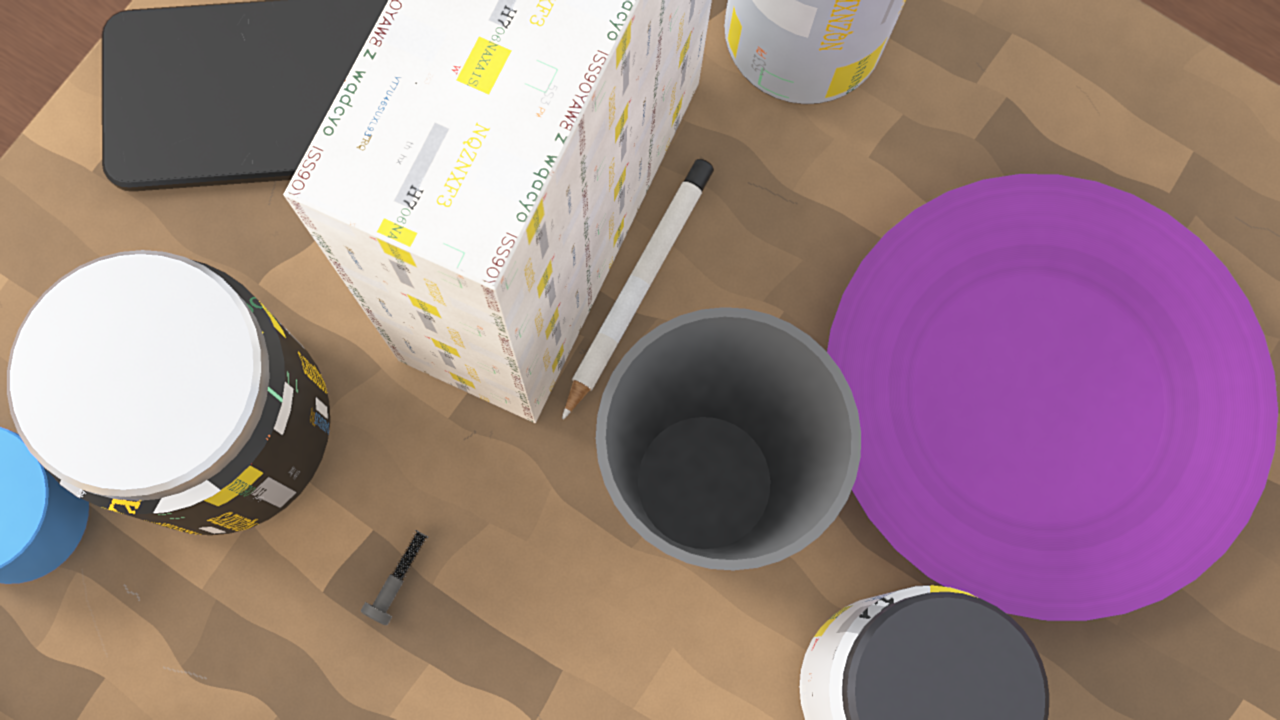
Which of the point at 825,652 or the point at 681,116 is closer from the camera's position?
the point at 825,652

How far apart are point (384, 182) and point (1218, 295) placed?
34.5 cm

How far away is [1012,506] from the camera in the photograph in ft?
1.732

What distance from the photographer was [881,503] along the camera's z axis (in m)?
0.514

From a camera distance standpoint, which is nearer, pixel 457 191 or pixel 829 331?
pixel 457 191

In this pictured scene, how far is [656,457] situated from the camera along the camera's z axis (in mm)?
529

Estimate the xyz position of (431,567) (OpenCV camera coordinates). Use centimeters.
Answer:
(-7.9, 7.9, 52.2)

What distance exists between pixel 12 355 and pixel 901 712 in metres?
0.298

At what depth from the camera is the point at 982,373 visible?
21.22 inches

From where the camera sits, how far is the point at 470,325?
40.2 centimetres

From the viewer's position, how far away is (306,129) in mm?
550

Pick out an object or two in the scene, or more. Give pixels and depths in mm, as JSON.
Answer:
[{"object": "jar", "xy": [167, 394], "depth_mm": 431}, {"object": "pen", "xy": [639, 282], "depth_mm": 539}]

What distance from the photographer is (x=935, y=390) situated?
0.537m

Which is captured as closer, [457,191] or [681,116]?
[457,191]

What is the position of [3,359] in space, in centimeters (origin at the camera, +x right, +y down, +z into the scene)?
(-24.7, 0.0, 53.5)

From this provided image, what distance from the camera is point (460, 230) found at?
0.346 meters

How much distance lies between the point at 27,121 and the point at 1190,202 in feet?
3.295

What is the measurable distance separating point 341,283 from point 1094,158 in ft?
1.012
